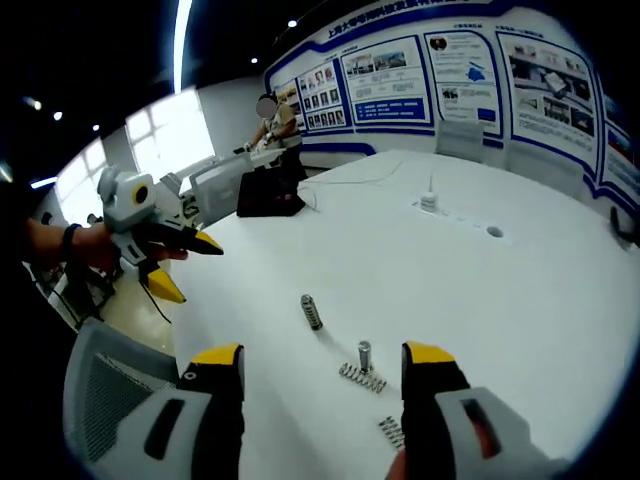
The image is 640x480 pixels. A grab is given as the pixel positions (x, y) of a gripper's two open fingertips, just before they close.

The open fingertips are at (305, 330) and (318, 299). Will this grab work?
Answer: Yes

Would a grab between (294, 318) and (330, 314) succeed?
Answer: Yes

